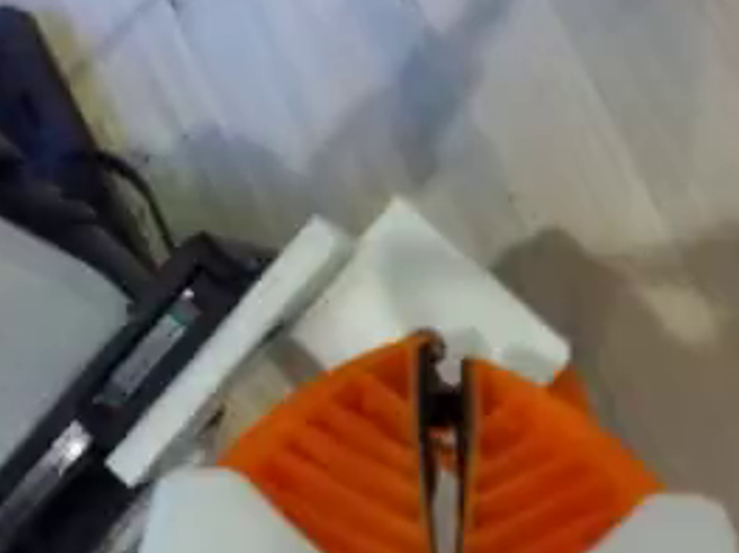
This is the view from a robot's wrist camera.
Estimate the camera's range to pixel (715, 531).
(A) 12.1 in (B) 5.6 in
B
Between pixel (96, 498) and pixel (29, 195), how far is it?
(A) 0.8 in (B) 5.4 in (C) 1.5 in (D) 2.9 in
D
Could you estimate how far pixel (265, 158) is from the camera?
(A) 11.0 in (B) 4.7 in (C) 16.9 in (D) 7.2 in
C
Can you see whether pixel (96, 498) or pixel (231, 206) is farther from the camera?
(A) pixel (231, 206) (B) pixel (96, 498)
A
Identify the one closer to the camera: pixel (29, 195) or pixel (49, 284).
(A) pixel (29, 195) (B) pixel (49, 284)
B
Depth to pixel (102, 301), please.
(A) 13.6 in (B) 8.6 in
B
I'm wondering how far pixel (231, 206) is from pixel (715, 531).
(A) 12.5 in (B) 25.0 in
A
